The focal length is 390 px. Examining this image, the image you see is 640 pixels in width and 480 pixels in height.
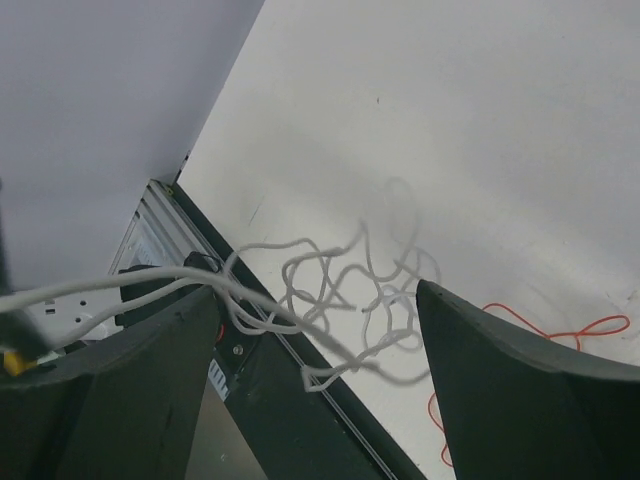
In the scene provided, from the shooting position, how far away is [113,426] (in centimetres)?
7.4

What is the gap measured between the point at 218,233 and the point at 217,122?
18.3 cm

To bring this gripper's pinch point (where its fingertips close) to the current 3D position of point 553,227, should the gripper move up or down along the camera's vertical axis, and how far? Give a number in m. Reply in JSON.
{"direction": "up", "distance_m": 0.032}

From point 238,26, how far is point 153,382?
2.321ft

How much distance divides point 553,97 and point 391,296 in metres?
0.231

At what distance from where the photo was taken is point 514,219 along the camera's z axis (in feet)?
1.112

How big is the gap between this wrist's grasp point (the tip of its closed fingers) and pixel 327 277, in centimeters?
30.4

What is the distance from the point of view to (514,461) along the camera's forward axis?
3.05 inches

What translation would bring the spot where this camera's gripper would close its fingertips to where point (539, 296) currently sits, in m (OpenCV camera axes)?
(0.182, 0.025, 0.170)

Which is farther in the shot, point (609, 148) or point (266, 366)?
point (266, 366)

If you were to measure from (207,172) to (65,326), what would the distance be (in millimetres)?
316

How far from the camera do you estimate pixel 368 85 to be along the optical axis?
17.75 inches

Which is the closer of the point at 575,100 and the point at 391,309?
the point at 575,100

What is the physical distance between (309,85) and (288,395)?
391mm

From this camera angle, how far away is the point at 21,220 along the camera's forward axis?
62.8 cm

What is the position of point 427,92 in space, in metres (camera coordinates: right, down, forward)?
(0.110, -0.159, 0.404)

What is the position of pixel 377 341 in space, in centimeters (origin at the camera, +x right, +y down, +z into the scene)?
(5.8, 10.0, 40.4)

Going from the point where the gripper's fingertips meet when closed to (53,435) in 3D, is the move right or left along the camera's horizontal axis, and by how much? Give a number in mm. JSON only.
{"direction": "left", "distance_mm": 39}

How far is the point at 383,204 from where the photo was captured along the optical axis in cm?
42.0

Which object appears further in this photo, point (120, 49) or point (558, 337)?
point (120, 49)

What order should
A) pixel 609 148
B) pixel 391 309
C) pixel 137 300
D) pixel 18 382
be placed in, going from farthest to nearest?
pixel 137 300 → pixel 391 309 → pixel 609 148 → pixel 18 382

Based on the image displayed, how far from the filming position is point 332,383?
1.423ft

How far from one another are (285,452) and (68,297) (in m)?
0.295

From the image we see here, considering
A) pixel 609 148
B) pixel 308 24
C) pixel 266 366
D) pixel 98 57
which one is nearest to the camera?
pixel 609 148

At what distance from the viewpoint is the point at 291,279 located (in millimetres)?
482

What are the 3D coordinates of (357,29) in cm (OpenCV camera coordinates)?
(4.4, -26.2, 47.1)

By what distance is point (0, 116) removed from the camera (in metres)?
0.534
